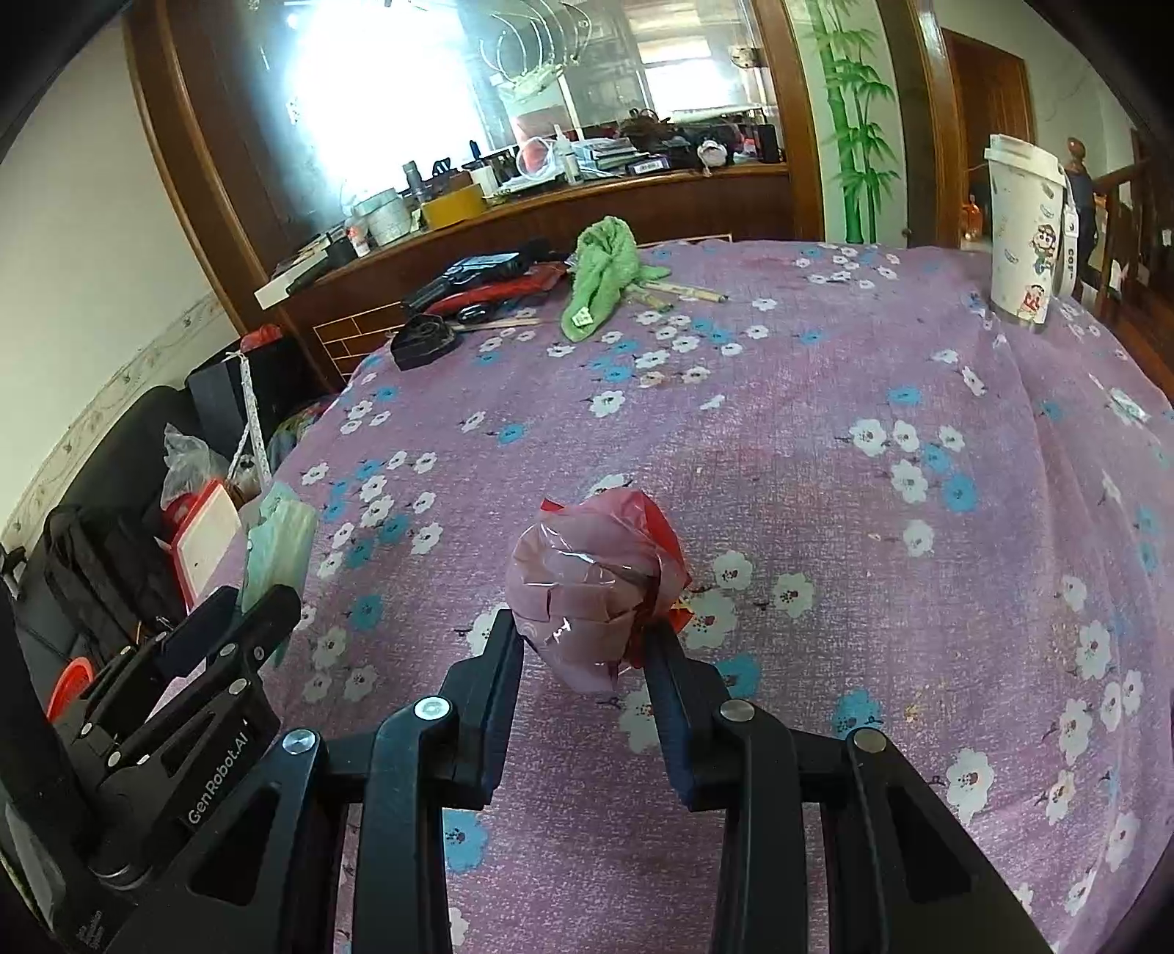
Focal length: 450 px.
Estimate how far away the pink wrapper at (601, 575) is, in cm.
10.8
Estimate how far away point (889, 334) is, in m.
0.271
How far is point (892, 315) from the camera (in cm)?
28.8
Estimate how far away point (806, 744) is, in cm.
6.5
